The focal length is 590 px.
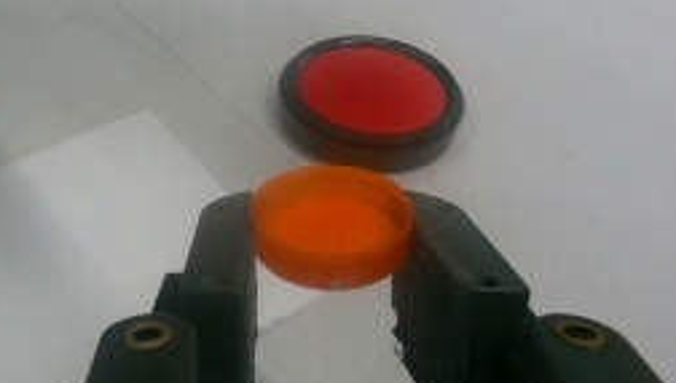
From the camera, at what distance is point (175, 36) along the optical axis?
253 mm

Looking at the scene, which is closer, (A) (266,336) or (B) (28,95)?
(A) (266,336)

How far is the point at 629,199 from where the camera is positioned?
0.698 feet

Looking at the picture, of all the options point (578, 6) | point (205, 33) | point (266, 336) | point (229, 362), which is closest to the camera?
point (229, 362)

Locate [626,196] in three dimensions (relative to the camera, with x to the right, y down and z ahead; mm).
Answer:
(99, 2, 213)

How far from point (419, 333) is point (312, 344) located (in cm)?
7.5

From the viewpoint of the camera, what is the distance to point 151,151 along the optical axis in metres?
0.202

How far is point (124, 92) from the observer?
0.222 m

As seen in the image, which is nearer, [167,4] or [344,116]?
[344,116]

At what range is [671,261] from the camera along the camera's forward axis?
0.195 meters

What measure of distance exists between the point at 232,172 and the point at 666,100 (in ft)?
0.602

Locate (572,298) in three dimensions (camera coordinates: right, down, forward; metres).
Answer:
(0.069, 0.032, 0.180)

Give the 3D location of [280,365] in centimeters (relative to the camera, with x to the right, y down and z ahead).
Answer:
(-1.6, 4.6, 15.2)

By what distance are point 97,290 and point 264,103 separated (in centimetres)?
10.0

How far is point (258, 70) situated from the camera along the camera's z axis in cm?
24.2

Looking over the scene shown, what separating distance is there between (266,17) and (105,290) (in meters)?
0.158

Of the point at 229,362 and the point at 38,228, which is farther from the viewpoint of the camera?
the point at 38,228

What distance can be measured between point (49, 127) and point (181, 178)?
0.185 ft

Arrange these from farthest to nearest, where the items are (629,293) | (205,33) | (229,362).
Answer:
(205,33) > (629,293) > (229,362)

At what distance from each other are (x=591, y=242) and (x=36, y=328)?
0.171 meters

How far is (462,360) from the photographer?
7.5cm

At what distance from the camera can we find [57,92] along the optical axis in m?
0.218

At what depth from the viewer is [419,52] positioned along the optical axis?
23.8 centimetres
